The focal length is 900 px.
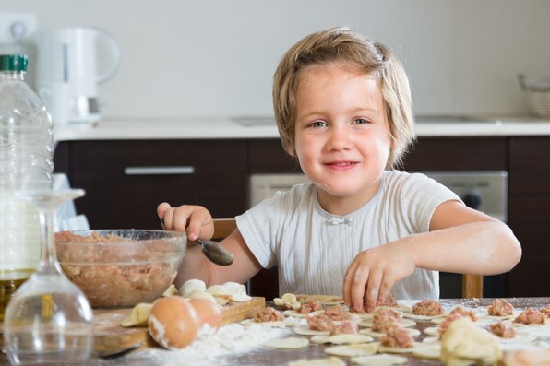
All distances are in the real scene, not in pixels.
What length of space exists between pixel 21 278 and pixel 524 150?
2.10 m

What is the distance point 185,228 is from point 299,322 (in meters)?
0.43

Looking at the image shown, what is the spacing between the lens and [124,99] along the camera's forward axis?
3.35 metres

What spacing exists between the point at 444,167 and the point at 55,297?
217 centimetres

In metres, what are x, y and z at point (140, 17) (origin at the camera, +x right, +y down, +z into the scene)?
(-0.49, -0.61, 3.32)

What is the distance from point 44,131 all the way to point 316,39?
534mm

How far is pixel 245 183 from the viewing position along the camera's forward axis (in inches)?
112

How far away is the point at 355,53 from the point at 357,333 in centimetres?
64

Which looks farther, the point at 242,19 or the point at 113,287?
the point at 242,19

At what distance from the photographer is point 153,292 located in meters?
1.12

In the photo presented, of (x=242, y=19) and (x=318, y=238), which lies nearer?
(x=318, y=238)

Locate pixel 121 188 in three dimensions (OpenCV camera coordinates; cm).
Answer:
(-49, 2, 287)

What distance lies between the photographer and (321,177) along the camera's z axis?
1.47 metres

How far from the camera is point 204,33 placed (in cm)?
334

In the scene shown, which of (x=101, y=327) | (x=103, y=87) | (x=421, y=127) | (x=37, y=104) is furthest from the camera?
(x=103, y=87)

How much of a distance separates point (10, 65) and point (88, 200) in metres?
1.79

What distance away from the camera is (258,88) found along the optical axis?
133 inches

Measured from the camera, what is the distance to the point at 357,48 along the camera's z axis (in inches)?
60.5

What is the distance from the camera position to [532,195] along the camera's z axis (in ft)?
9.52

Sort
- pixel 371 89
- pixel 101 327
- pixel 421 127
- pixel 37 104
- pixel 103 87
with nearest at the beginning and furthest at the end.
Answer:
pixel 101 327 → pixel 37 104 → pixel 371 89 → pixel 421 127 → pixel 103 87

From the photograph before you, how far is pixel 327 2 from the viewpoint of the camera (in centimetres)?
338

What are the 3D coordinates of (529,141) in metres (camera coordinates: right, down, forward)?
(0.81, -0.13, 2.87)
